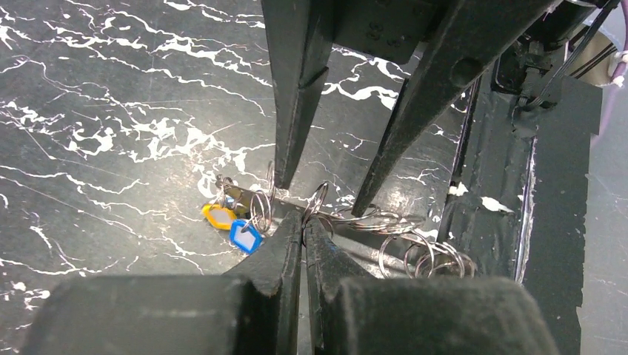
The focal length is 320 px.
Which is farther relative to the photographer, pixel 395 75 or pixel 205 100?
pixel 395 75

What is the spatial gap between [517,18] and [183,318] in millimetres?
101

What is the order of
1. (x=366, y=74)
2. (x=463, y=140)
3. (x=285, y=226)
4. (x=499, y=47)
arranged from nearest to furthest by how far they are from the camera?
1. (x=499, y=47)
2. (x=285, y=226)
3. (x=463, y=140)
4. (x=366, y=74)

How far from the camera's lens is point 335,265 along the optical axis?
83 millimetres

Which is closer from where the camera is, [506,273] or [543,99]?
[506,273]

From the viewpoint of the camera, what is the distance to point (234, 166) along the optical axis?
29.6 centimetres

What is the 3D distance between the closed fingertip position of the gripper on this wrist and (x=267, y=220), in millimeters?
125

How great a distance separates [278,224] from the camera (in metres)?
0.274

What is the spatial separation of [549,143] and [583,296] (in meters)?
0.146

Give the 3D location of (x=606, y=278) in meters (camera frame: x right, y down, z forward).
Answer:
(0.258, 0.085, 0.274)

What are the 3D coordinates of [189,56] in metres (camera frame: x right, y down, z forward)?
(-0.126, -0.132, 0.339)

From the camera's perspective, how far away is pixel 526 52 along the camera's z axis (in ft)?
1.146

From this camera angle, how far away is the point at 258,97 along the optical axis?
324 millimetres

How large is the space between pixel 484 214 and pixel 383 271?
116mm

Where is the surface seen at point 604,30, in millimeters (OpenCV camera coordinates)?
(354, -179, 378)

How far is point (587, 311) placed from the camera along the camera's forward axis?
26.3cm

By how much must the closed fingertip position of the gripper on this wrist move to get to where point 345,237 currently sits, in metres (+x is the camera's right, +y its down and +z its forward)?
(0.033, 0.029, 0.114)

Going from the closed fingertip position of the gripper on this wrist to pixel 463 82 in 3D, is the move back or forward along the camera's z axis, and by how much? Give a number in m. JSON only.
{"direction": "back", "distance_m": 0.049}

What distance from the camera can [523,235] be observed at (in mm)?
284

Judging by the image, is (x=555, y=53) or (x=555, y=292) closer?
(x=555, y=292)

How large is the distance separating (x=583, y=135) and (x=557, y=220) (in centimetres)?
10.5

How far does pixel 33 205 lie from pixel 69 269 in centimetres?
7.0

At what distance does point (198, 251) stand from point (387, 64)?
0.880 ft

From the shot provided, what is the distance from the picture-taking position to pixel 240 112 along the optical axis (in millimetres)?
316

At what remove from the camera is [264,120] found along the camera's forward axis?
314 millimetres

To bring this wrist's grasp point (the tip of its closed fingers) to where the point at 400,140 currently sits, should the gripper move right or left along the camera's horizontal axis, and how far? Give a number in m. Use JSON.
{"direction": "right", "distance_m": 0.037}

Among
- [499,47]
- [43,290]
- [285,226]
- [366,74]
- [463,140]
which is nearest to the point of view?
[499,47]
